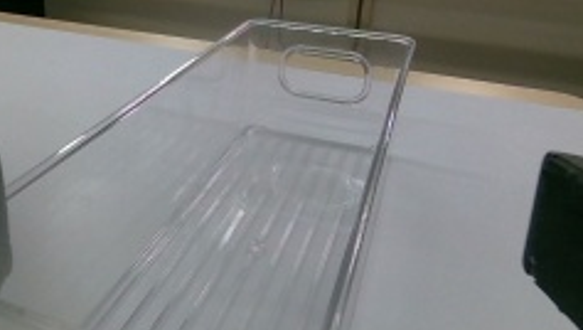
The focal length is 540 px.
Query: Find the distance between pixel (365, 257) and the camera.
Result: approx. 9.7 inches
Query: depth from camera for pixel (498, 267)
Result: approx. 10.1 inches
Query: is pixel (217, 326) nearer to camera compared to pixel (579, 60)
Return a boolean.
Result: true
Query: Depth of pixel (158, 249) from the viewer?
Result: approx. 9.5 inches
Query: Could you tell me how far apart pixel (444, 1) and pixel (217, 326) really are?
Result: approx. 56.3 inches
